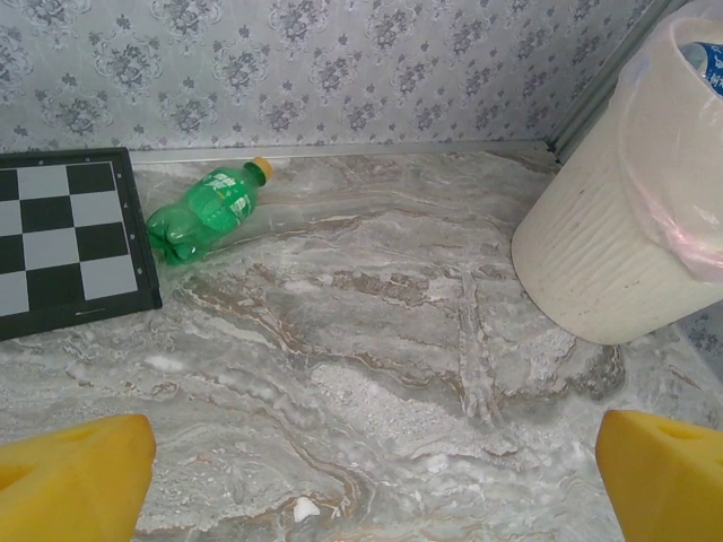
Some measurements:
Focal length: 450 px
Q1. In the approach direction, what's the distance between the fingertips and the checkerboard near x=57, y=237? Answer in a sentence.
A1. Along the gripper's pointing direction, the checkerboard near x=57, y=237 lies ahead of the fingertips by 29.8 cm.

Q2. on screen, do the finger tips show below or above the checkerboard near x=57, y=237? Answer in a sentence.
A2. In the picture, the finger tips are below the checkerboard near x=57, y=237.

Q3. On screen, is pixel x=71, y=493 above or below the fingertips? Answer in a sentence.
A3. In the image, pixel x=71, y=493 is below the fingertips.

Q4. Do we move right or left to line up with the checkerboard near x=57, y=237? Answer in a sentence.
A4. With respect to the fingers, the checkerboard near x=57, y=237 is located on the left.

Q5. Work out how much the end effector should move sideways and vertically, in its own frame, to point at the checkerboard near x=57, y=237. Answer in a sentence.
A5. Aligning the claw with the checkerboard near x=57, y=237 in the tool frame takes 28.5 cm left and 7.1 cm down.

